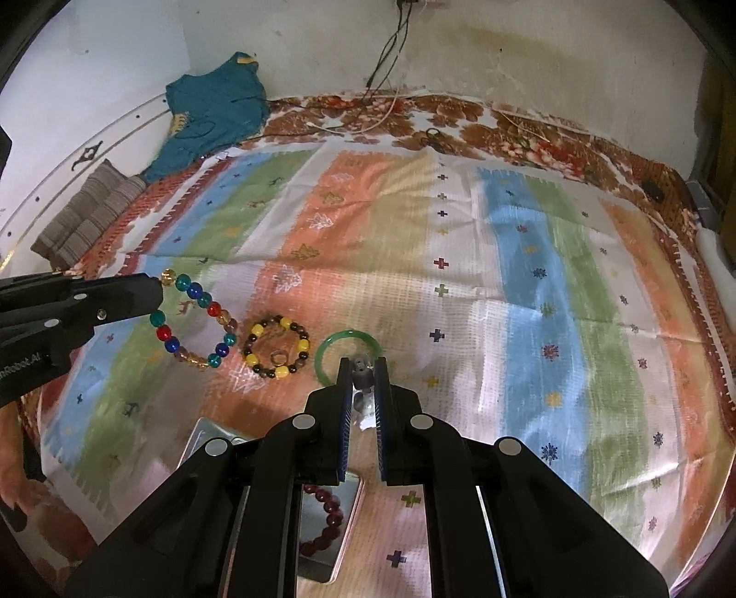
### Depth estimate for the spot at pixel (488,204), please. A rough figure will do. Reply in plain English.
Roughly 455 mm from the viewpoint.

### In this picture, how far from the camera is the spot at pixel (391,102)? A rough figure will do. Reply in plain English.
It's 746 mm away.

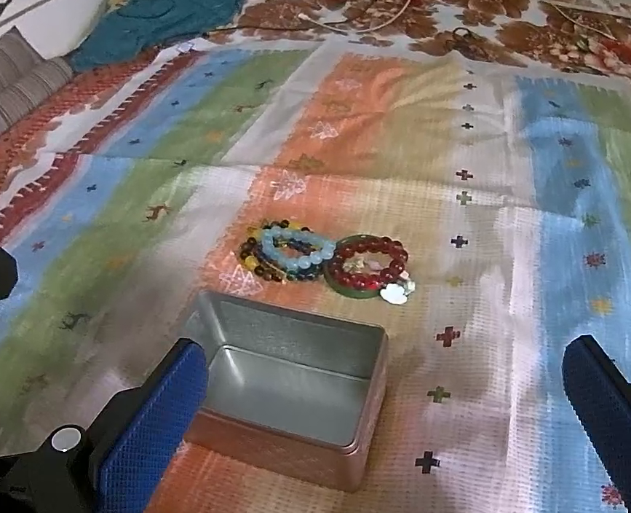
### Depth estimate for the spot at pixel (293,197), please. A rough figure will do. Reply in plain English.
Roughly 491 mm from the viewpoint.

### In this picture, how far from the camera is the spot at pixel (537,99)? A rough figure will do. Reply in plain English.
It's 619 mm away.

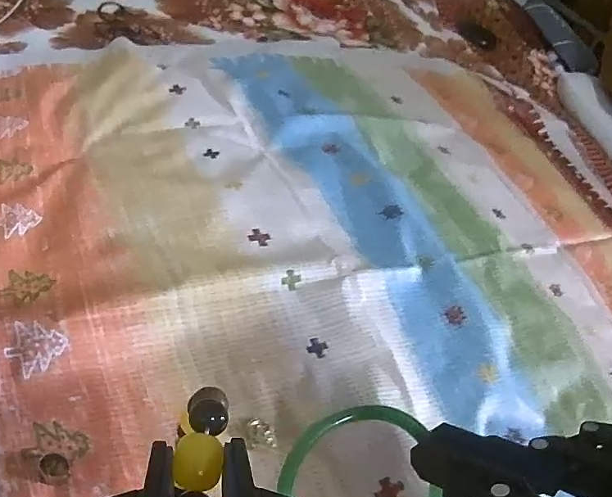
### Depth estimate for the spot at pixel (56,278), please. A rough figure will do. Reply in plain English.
Roughly 337 mm from the viewpoint.

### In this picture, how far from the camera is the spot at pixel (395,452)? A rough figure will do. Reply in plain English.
It's 317 mm away.

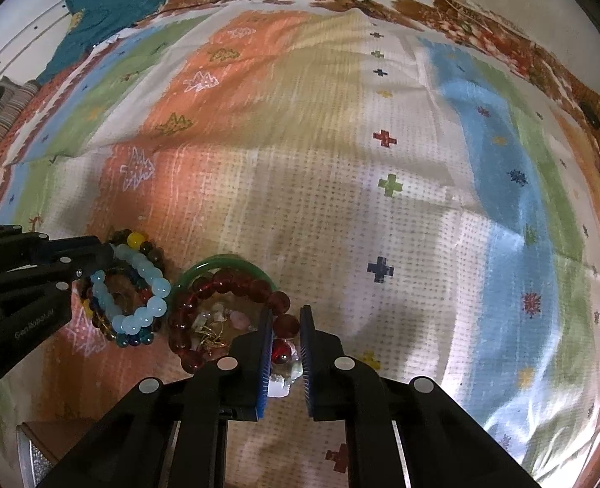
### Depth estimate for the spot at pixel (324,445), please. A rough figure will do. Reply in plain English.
Roughly 110 mm from the viewpoint.

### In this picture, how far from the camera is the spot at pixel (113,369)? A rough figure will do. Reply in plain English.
It's 124 mm away.

